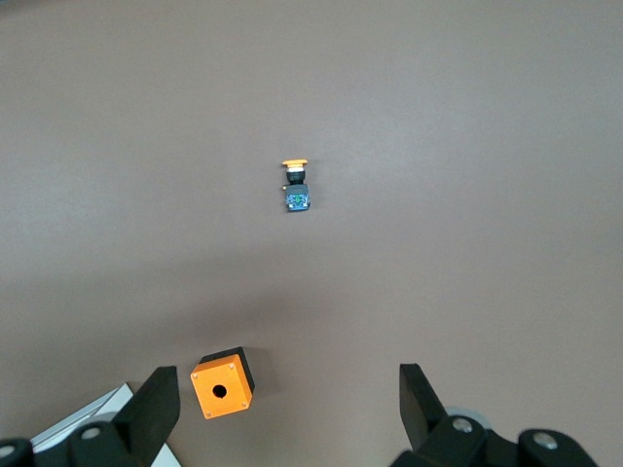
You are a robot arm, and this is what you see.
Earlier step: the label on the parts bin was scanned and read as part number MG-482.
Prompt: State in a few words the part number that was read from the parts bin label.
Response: Part number MG-482

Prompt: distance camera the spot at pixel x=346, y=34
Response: 57.0cm

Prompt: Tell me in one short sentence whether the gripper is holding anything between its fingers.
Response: No, there is nothing held between the fingers.

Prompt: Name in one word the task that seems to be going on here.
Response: Assembly

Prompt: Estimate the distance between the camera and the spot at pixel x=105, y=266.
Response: 61.8cm

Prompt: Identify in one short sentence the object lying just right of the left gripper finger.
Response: It is an orange box with a black base and a round hole in its face.

